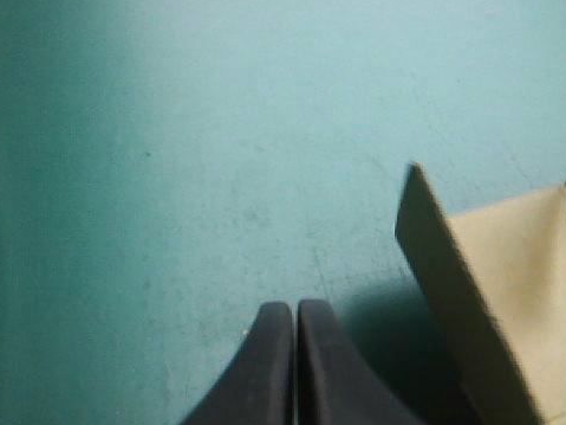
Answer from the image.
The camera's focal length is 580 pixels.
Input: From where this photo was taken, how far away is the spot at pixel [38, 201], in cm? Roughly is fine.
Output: 33 centimetres
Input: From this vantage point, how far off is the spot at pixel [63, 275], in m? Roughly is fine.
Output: 0.31 metres
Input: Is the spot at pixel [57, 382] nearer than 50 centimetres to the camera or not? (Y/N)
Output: Y
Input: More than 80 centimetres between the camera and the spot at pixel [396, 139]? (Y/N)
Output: N
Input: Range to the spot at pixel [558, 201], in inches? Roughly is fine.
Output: 13 inches
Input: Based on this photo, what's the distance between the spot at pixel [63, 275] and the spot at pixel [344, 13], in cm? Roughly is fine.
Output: 30 centimetres
